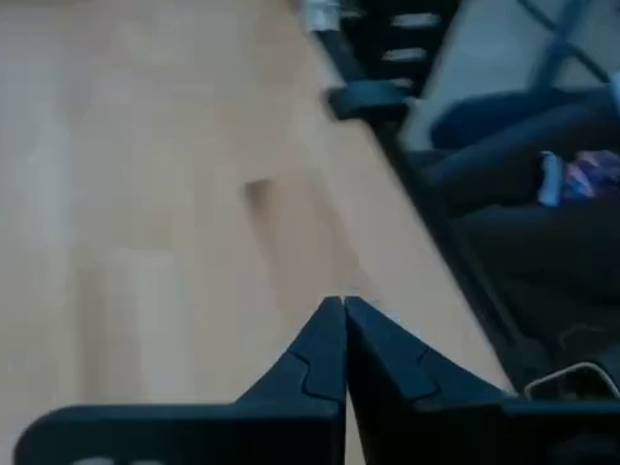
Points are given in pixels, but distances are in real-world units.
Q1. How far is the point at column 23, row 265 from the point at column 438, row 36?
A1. 0.485 m.

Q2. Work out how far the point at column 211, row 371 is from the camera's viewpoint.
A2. 0.181 m.

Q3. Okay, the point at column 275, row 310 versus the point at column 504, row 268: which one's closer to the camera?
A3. The point at column 275, row 310.

